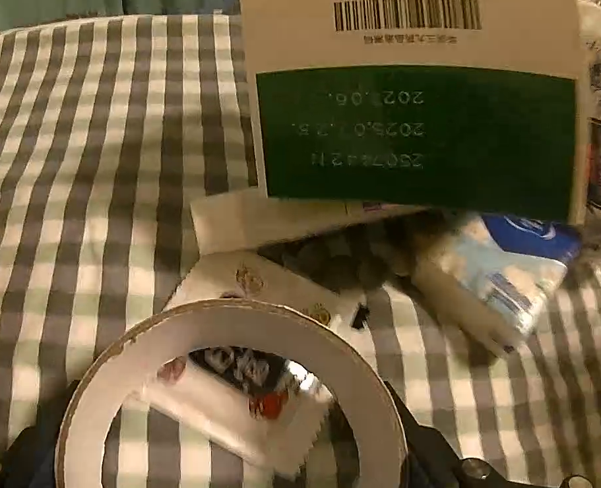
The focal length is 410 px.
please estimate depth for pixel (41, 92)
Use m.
0.174

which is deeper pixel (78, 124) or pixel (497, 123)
pixel (78, 124)

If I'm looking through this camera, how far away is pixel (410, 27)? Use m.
0.085

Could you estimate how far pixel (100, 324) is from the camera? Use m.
0.114

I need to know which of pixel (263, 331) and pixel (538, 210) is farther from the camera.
pixel (263, 331)

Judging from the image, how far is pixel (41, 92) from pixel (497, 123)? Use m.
0.212

